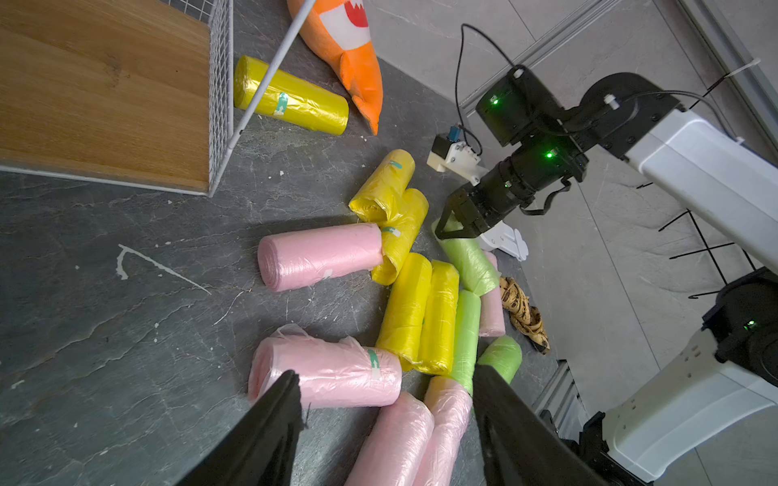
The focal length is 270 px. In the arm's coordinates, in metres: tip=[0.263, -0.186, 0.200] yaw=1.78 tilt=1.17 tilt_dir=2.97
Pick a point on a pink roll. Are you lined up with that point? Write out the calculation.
Pink roll: at (306, 257)
Spot straight below the gripper: (233, 400)
Offset right in the image ≈ 0.021 m
Offset up in the image ≈ 0.108 m
Image right, in the arm's axes = (cos(yaw), sin(yaw)) = (cos(1.78), sin(1.78)) = (-0.208, 0.978)
Image up, in the arm's axes = (-sin(yaw), cos(yaw)) = (-0.978, -0.208)
Move = offset right × image right + offset up × image up = 0.021 × (-0.208, 0.978) + 0.108 × (-0.978, -0.208) = (-0.110, -0.002) m
New position = tip + move = (0.263, -0.186) + (-0.110, -0.002) = (0.153, -0.188) m
Length of the move = √((-0.110)² + (-0.002)²) = 0.110 m
Lined up (within 0.02 m)? 0.110 ≥ 0.02, so no
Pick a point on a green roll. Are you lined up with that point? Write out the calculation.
Green roll: at (501, 355)
Spot straight below the gripper: (233, 400)
Offset right in the image ≈ 0.363 m
Offset up in the image ≈ 0.065 m
Image right, in the arm's axes = (cos(yaw), sin(yaw)) = (cos(1.78), sin(1.78)) = (-0.208, 0.978)
Image up, in the arm's axes = (-sin(yaw), cos(yaw)) = (-0.978, -0.208)
Move = offset right × image right + offset up × image up = 0.363 × (-0.208, 0.978) + 0.065 × (-0.978, -0.208) = (-0.139, 0.341) m
New position = tip + move = (0.263, -0.186) + (-0.139, 0.341) = (0.124, 0.155) m
Length of the move = √((-0.139)² + 0.341²) = 0.368 m
Lined up (within 0.02 m)? 0.368 ≥ 0.02, so no
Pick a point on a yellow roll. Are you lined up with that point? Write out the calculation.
Yellow roll: at (403, 316)
Spot straight below the gripper: (233, 400)
Offset right in the image ≈ 0.150 m
Offset up in the image ≈ 0.082 m
Image right, in the arm's axes = (cos(yaw), sin(yaw)) = (cos(1.78), sin(1.78)) = (-0.208, 0.978)
Image up, in the arm's axes = (-sin(yaw), cos(yaw)) = (-0.978, -0.208)
Move = offset right × image right + offset up × image up = 0.150 × (-0.208, 0.978) + 0.082 × (-0.978, -0.208) = (-0.111, 0.130) m
New position = tip + move = (0.263, -0.186) + (-0.111, 0.130) = (0.152, -0.056) m
Length of the move = √((-0.111)² + 0.130²) = 0.171 m
Lined up (within 0.02 m)? 0.171 ≥ 0.02, so no
